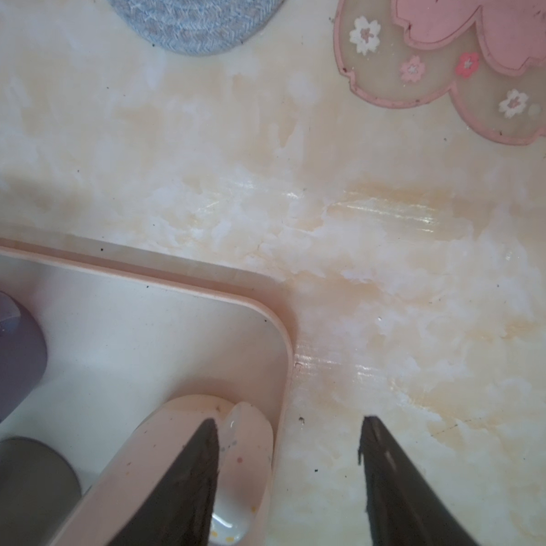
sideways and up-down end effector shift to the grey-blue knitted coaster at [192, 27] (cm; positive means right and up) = -4.4, +11.5
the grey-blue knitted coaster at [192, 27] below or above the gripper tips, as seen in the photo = above
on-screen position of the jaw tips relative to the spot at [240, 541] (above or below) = above
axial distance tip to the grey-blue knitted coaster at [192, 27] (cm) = 11.5
